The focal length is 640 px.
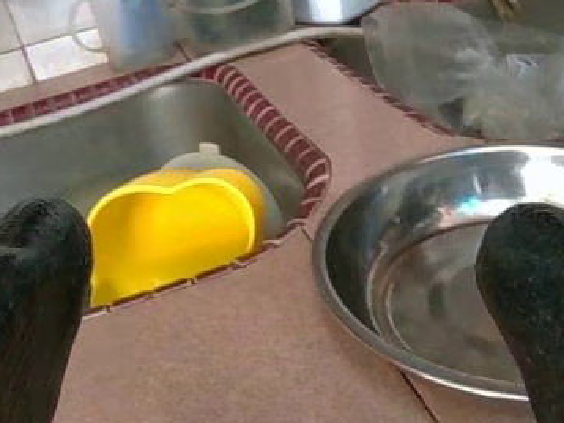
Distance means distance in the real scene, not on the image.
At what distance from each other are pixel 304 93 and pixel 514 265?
1.182 ft

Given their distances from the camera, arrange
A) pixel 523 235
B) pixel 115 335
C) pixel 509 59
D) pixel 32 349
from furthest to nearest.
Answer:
pixel 509 59, pixel 115 335, pixel 523 235, pixel 32 349

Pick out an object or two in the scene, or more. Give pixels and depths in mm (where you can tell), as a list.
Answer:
- yellow cup (170, 228): 355 mm
- bowl (465, 269)

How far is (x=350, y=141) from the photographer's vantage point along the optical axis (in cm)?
36.6

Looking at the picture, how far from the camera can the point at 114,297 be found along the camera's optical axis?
0.372 m

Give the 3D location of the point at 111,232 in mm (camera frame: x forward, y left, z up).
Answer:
(354, 97, -12)

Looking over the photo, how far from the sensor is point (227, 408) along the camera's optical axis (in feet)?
0.697

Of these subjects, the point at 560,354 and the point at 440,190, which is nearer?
the point at 560,354

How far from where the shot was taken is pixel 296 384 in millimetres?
216

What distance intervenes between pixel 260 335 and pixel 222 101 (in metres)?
0.304

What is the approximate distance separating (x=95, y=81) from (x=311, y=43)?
0.646 feet

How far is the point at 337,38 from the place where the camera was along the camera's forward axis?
1.803 ft

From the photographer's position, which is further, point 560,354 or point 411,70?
point 411,70

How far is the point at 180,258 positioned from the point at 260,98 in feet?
0.468

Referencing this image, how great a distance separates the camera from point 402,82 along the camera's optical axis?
1.847ft

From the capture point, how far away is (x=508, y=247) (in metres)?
0.098

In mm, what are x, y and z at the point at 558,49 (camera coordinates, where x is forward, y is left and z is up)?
(632, -270, 159)

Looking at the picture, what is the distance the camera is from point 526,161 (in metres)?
0.271
